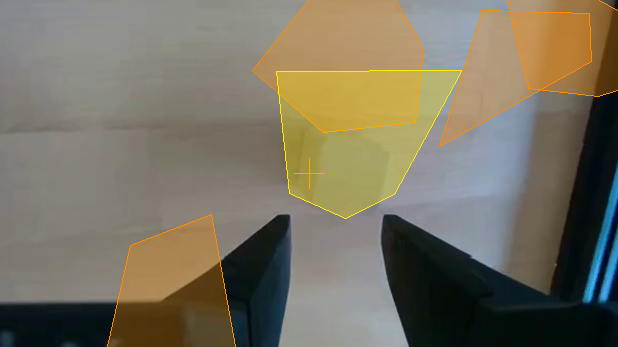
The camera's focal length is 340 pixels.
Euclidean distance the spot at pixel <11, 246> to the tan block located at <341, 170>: 145 mm
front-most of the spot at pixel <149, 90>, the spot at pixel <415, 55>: the spot at pixel <149, 90>
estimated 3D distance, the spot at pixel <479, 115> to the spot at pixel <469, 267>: 129 mm
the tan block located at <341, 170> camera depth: 152 mm
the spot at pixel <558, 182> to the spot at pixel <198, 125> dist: 206 mm
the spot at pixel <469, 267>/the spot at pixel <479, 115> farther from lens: the spot at pixel <479, 115>
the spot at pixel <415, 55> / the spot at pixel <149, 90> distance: 119 mm
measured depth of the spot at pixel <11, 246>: 141 mm
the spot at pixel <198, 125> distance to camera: 144 mm
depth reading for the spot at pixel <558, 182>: 199 mm
